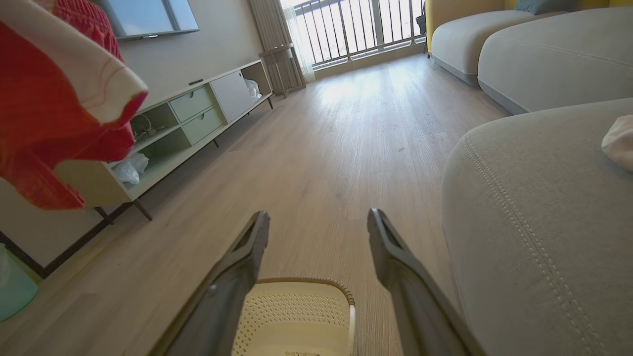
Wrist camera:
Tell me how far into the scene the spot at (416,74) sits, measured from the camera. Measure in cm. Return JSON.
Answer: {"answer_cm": 219.0}
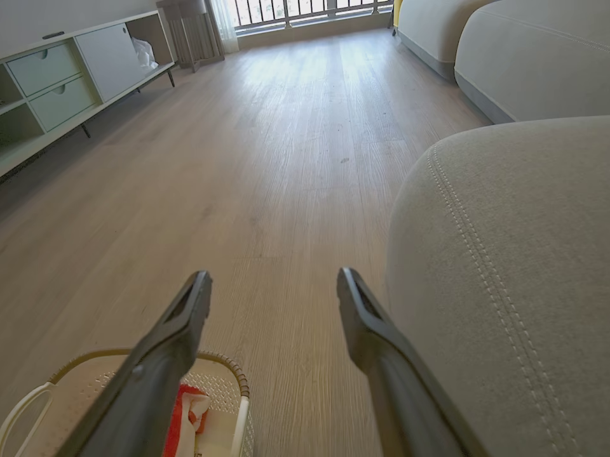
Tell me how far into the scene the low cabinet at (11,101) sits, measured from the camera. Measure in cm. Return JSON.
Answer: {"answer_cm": 113.2}
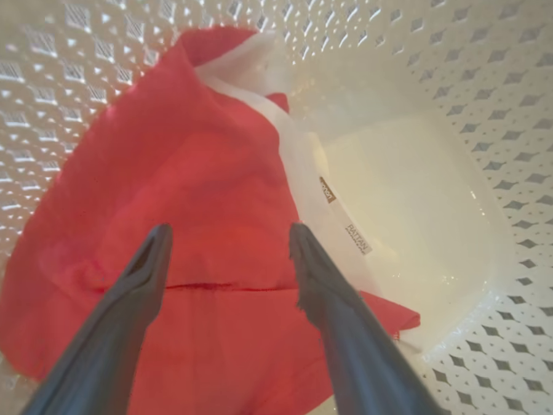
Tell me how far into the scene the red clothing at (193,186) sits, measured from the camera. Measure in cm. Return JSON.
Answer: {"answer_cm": 15.1}
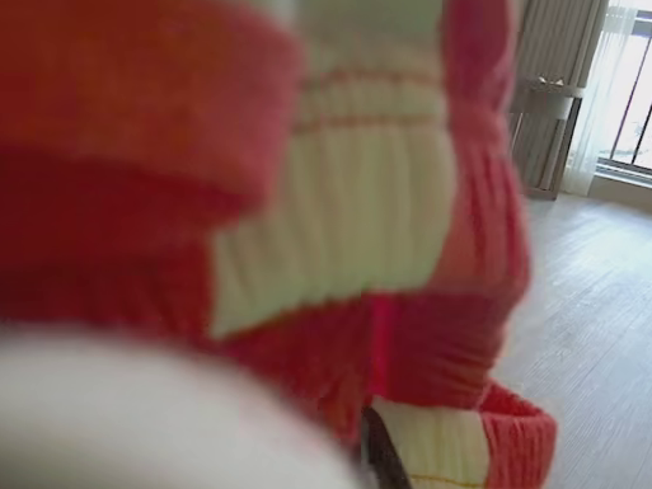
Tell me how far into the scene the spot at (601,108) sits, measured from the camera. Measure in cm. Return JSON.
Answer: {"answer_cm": 344.1}
